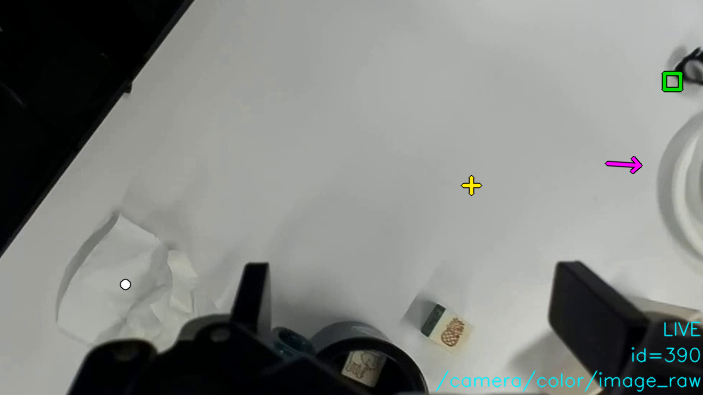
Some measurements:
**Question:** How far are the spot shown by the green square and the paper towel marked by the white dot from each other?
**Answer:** 0.534 metres

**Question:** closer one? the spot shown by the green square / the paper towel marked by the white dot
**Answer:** the paper towel marked by the white dot

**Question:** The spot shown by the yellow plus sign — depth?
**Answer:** 0.493 metres

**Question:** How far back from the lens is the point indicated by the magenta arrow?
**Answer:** 0.509 metres

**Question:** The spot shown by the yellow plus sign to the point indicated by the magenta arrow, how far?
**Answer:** 0.158 metres

